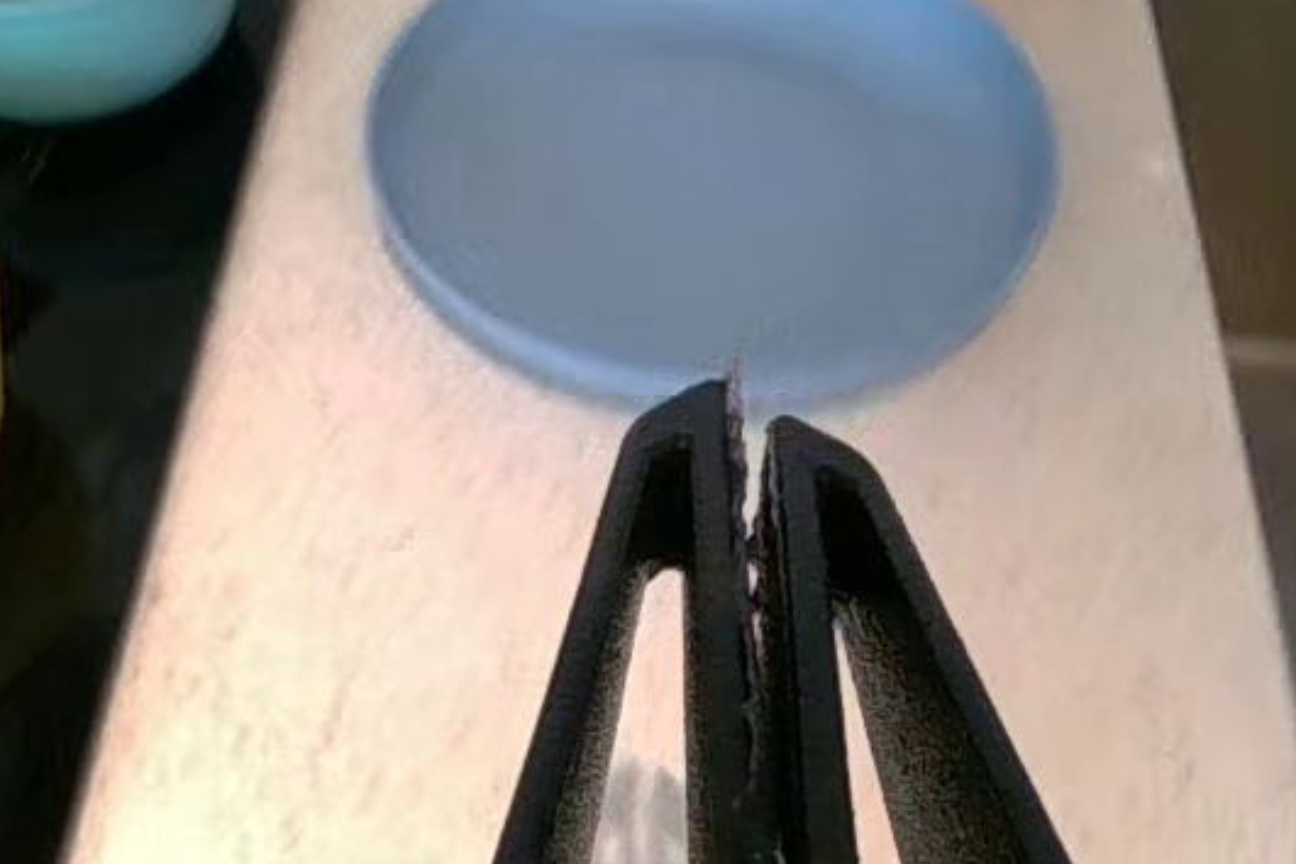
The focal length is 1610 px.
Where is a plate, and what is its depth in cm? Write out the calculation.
Position in the image: (711, 123)
Opposite edges: (372, 163), (1055, 163)
Size in the image = 1055 − 372 = 683 px
Actual size ≈ 19.9 cm
Distance = focal length × actual size / size in the image = 1610 × 19.9 / 683 = 46.9 cm
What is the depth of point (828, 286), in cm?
46.1
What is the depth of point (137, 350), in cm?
44.3
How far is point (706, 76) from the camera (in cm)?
51.4
